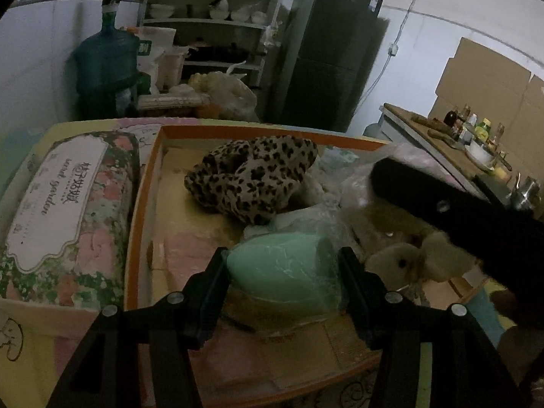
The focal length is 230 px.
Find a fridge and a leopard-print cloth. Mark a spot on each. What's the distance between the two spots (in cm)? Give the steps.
Fridge: pixel (330, 29), depth ≈ 140.0 cm
Leopard-print cloth: pixel (248, 180), depth ≈ 14.7 cm
Gap in the image plane ≈ 123.8 cm
Depth gap = 140.0 − 14.7 = 125.3 cm
Distance = √(gap in the image plane² + depth gap²) = √(123.8² + 125.3²) = 176.1 cm
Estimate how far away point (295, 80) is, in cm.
163.7
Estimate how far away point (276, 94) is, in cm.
185.1
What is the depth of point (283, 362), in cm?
10.5
